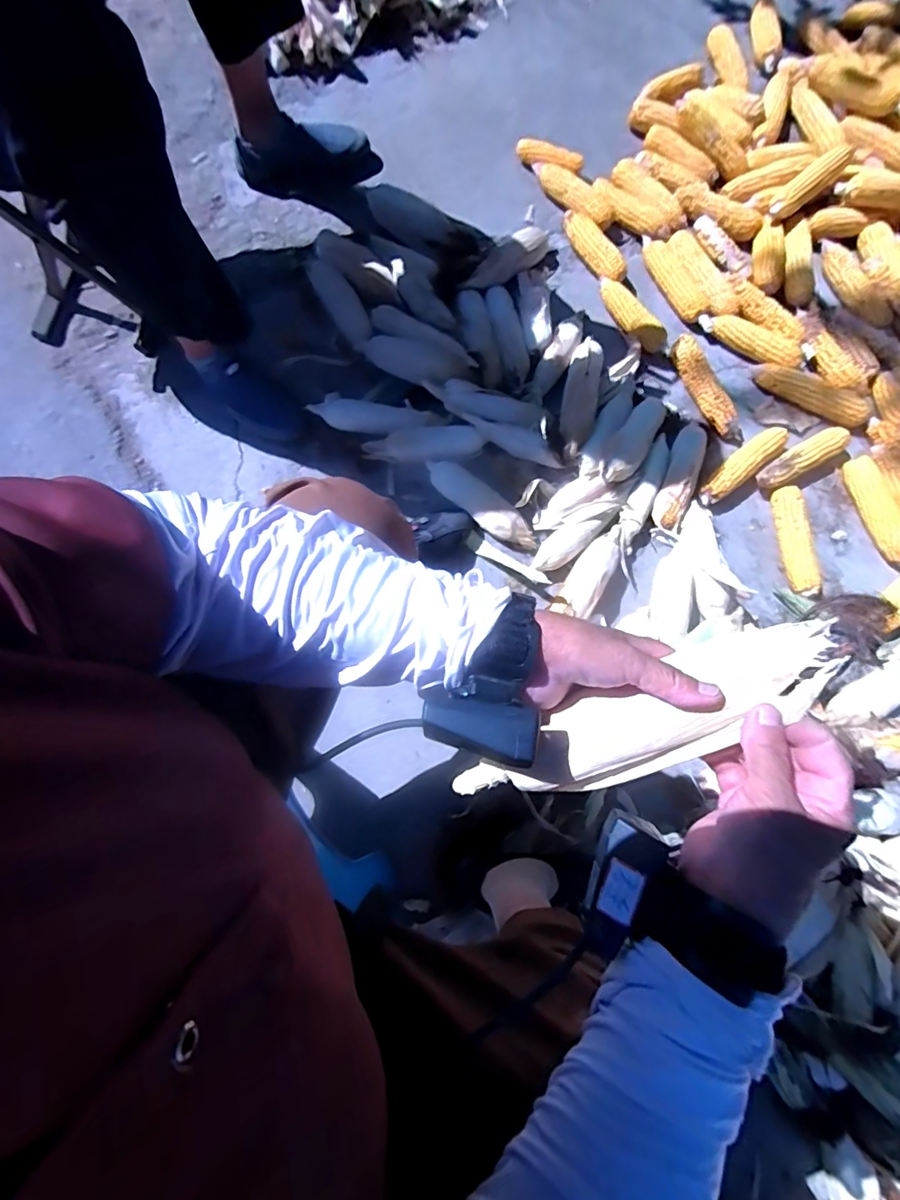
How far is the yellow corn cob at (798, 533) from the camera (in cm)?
83.6
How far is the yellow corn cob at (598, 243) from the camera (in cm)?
96.5
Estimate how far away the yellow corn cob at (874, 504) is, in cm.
84.9
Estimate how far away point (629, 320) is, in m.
0.91
